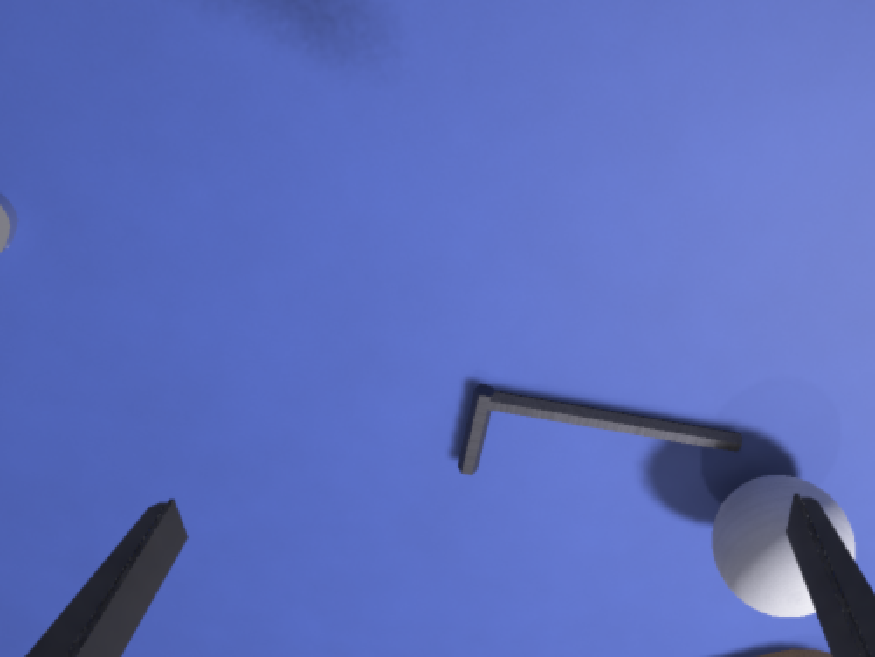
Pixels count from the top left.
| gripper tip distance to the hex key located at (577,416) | 10.5 centimetres. |
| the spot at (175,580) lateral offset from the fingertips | Left by 11.7 centimetres. |
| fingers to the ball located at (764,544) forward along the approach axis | 6.7 centimetres. |
